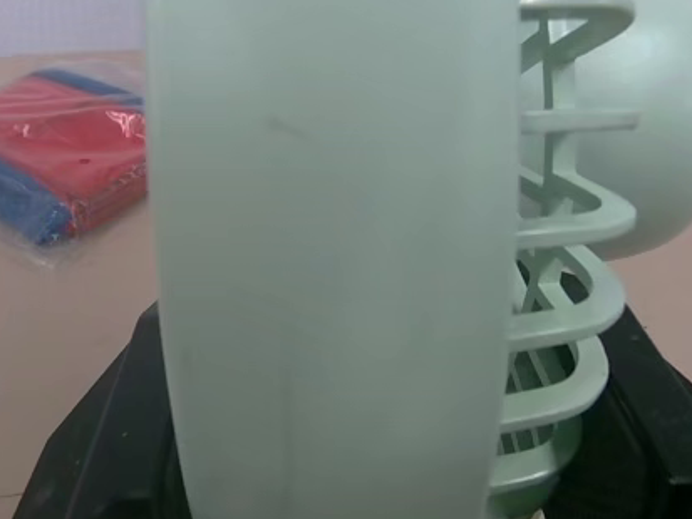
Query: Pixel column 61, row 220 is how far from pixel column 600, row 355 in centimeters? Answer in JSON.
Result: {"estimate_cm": 29.6}
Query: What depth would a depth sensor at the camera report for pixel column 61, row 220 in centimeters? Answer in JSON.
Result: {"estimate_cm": 31.2}
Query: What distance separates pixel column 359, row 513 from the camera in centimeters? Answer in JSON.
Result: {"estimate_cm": 5.9}
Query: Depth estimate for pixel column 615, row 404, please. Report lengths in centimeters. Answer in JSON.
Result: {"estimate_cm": 6.4}
